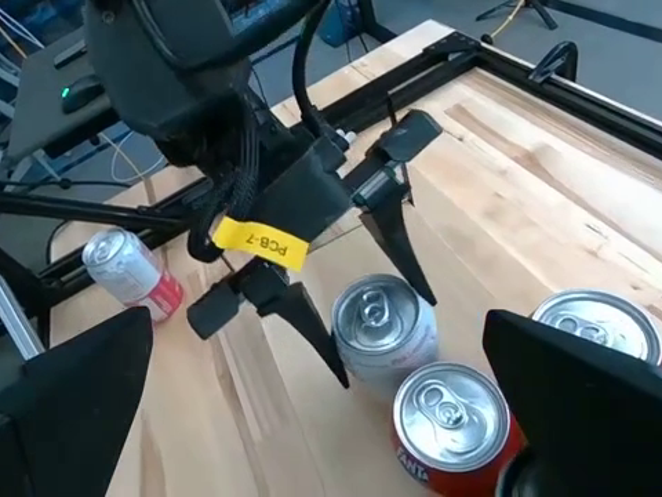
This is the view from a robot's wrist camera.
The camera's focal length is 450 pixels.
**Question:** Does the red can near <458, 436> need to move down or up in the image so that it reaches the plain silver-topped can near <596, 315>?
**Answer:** Up.

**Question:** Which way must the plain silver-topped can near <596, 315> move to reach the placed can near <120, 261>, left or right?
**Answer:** Left.

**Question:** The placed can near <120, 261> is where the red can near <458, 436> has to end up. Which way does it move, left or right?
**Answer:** Left.

